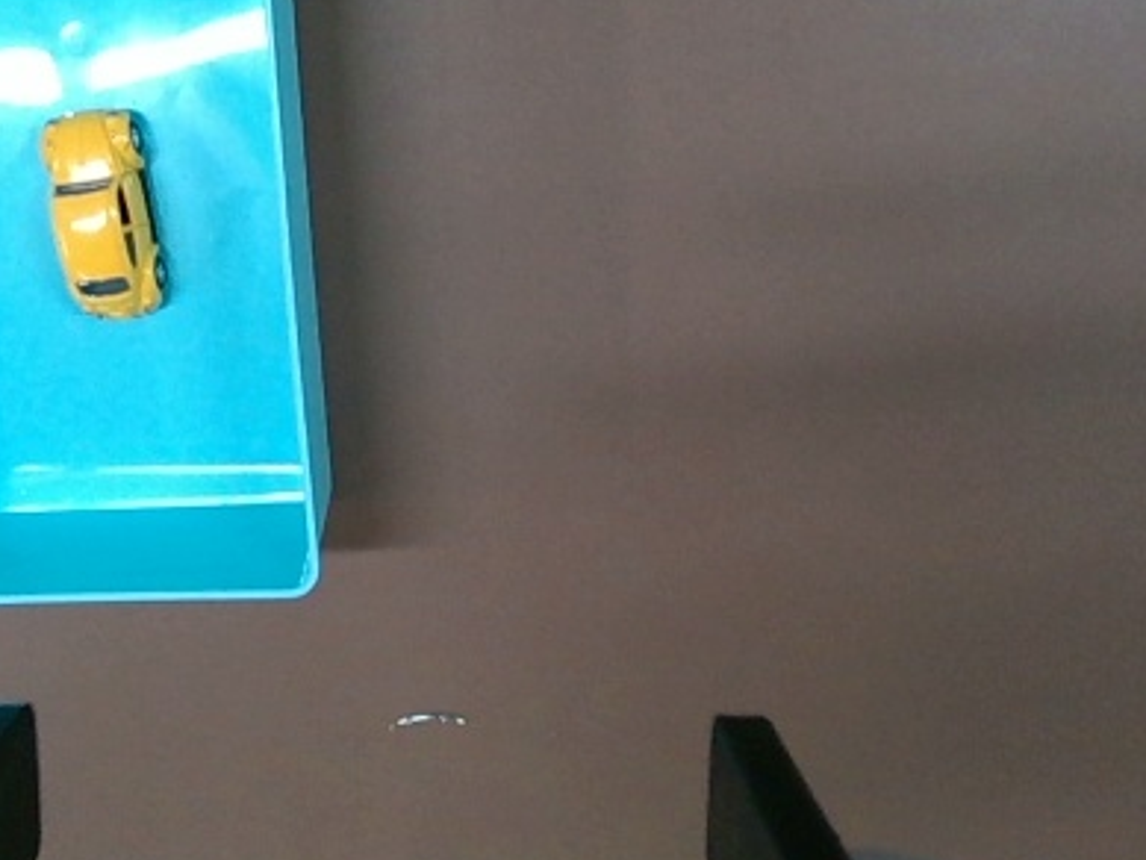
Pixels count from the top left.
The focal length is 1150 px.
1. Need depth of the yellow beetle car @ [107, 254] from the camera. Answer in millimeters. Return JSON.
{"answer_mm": 559}
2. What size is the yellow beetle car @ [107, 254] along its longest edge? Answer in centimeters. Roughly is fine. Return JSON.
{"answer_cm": 10}
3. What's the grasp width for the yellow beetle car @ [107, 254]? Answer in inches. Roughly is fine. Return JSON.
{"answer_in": 2}
